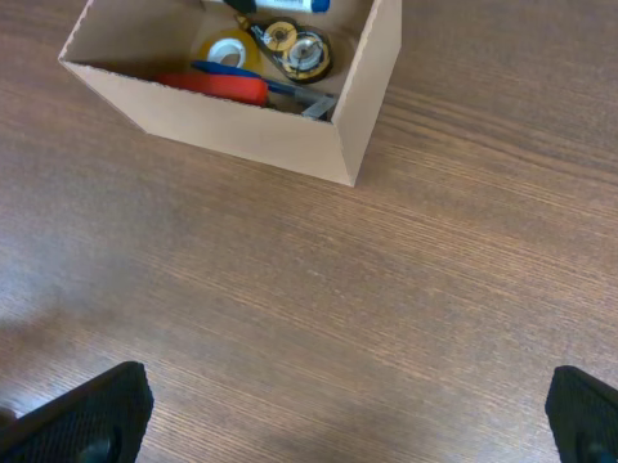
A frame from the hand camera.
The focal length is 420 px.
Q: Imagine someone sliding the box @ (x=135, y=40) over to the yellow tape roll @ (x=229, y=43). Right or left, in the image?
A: right
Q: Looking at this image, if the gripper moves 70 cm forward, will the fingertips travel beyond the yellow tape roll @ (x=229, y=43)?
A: Yes
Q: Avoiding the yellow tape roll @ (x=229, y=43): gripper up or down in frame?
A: down
